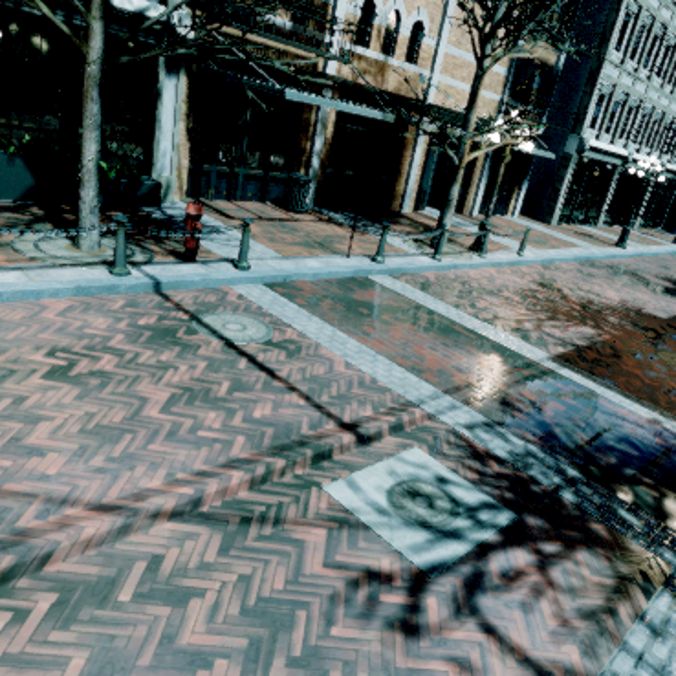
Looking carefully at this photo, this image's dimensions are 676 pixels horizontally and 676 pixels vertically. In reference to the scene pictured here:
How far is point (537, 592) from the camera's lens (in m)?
4.53

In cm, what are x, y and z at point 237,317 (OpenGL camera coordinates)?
(-136, 28, -871)

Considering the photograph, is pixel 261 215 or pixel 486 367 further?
pixel 261 215

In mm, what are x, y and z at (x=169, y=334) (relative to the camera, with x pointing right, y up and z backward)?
(-2043, 39, -7850)

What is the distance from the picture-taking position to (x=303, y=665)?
373 centimetres

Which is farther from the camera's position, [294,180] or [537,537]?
[294,180]

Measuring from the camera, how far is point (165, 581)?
422 centimetres

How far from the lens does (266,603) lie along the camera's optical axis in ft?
13.6

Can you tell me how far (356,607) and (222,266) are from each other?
7132mm

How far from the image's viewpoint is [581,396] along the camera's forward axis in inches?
327

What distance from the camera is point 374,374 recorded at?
777 centimetres

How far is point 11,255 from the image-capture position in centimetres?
904

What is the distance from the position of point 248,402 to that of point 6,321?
3.01m

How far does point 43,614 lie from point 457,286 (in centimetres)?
1016

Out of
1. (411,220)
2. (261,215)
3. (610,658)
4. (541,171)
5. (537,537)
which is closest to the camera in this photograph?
(610,658)

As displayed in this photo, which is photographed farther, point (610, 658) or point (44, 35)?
point (44, 35)

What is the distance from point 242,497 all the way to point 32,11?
972cm

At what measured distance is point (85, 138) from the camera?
9.09 m

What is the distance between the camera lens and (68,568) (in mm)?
4232

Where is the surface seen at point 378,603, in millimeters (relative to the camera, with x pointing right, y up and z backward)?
(316, -1941, -4250)

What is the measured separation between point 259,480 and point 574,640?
292cm

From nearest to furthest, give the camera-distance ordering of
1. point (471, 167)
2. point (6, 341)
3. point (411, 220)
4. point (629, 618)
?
1. point (629, 618)
2. point (6, 341)
3. point (411, 220)
4. point (471, 167)

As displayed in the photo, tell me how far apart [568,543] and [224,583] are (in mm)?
3059
